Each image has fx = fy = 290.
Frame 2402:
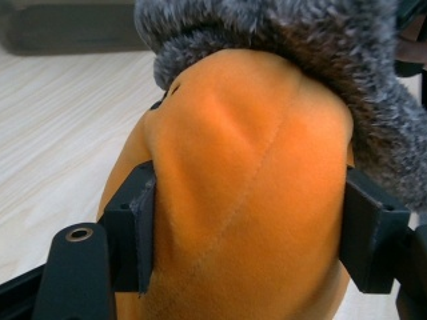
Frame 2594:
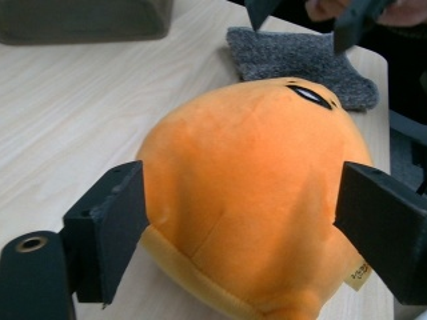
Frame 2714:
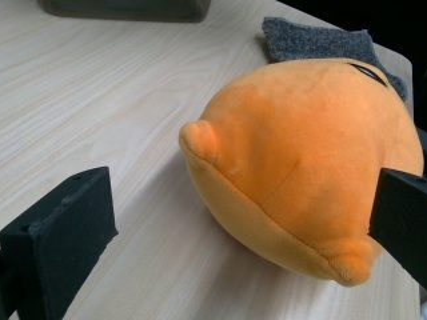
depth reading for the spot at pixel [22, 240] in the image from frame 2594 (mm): 62
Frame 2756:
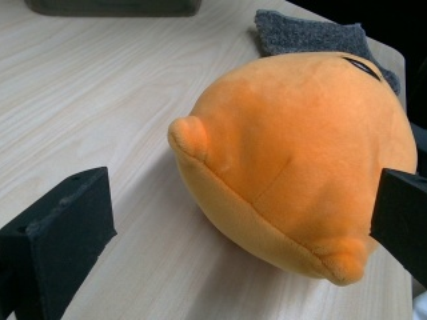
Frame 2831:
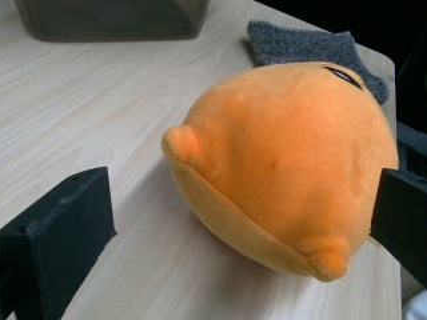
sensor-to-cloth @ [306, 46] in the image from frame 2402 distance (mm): 94
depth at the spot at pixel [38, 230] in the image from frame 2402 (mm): 189
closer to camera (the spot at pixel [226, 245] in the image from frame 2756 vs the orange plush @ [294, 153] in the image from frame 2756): orange plush @ [294, 153] in the image from frame 2756
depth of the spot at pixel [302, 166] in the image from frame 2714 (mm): 125
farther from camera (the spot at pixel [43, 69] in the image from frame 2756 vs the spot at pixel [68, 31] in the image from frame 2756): spot at pixel [68, 31] in the image from frame 2756
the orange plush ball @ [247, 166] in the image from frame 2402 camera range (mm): 76
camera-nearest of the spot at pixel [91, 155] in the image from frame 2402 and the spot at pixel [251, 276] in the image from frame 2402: spot at pixel [251, 276] in the image from frame 2402
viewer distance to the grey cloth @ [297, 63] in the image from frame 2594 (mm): 333
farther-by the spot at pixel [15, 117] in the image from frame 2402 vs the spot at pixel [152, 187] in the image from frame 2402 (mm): 166
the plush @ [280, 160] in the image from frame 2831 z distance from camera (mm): 130
